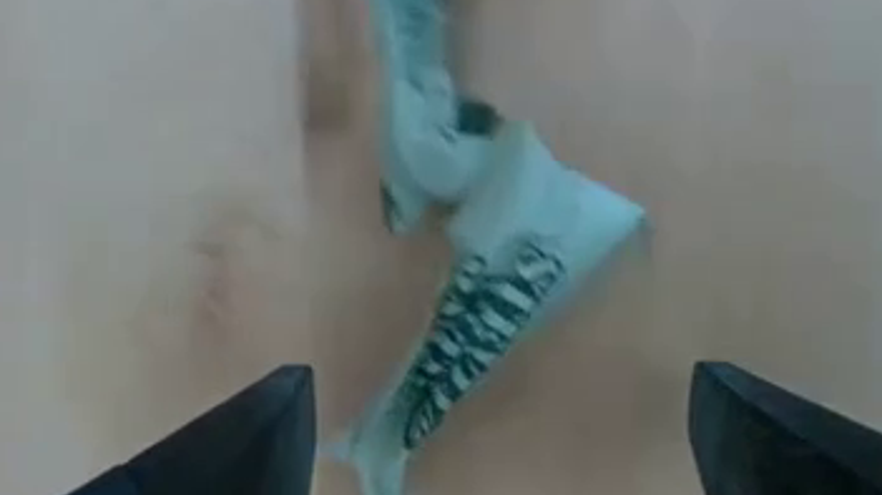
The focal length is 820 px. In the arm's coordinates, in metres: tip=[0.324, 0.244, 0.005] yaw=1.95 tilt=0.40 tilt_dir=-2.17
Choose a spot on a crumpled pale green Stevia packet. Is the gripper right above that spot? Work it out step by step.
Crumpled pale green Stevia packet: pixel (468, 252)
Where the gripper would land: (520, 391)
Gap right in the image ≈ -0.005 m
Gap up in the image ≈ 0.020 m
Image right, in the arm's axes = (cos(yaw), sin(yaw)) = (cos(1.95), sin(1.95)) = (-0.370, 0.929)
Image up, in the arm's axes = (-sin(yaw), cos(yaw)) = (-0.929, -0.370)
Move = gap right × image right + gap up × image up = -0.005 × (-0.370, 0.929) + 0.020 × (-0.929, -0.370) = (-0.017, -0.012) m
Goal = tip + move = (0.324, 0.244) + (-0.017, -0.012) = (0.307, 0.232) m
Length of the move = √((-0.017)² + (-0.012)²) = 0.021 m
Lined up (within 0.02 m)? 0.021 ≥ 0.02, so no
